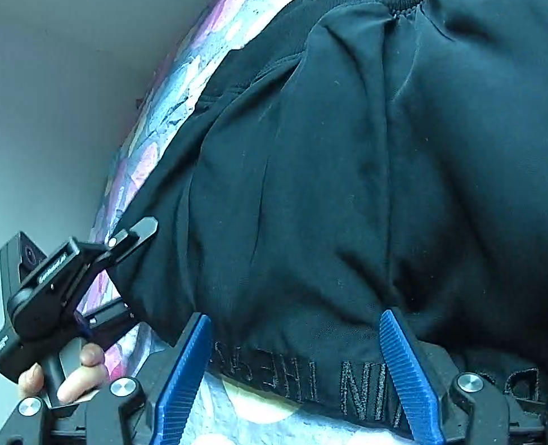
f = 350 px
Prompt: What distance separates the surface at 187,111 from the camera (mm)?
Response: Around 502mm.

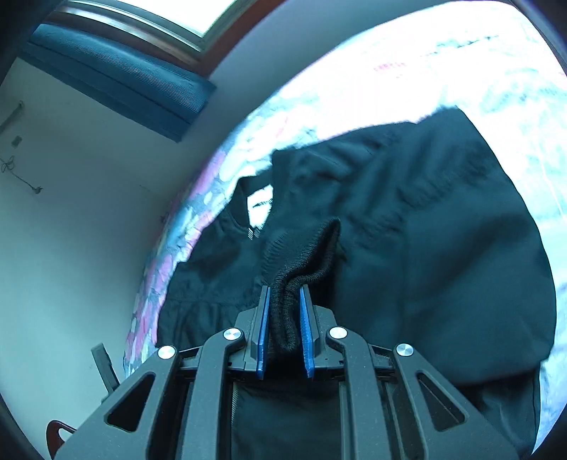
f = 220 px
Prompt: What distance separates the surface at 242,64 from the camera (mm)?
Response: Around 543mm.

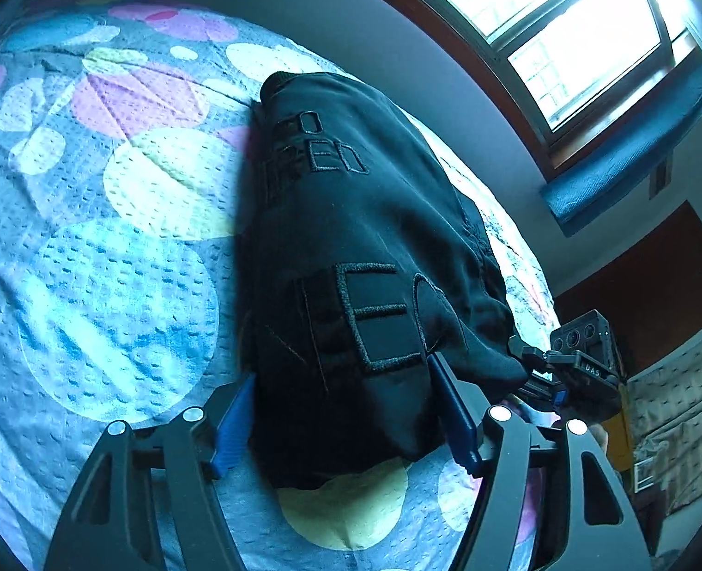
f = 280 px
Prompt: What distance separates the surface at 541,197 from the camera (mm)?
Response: Around 1039mm.

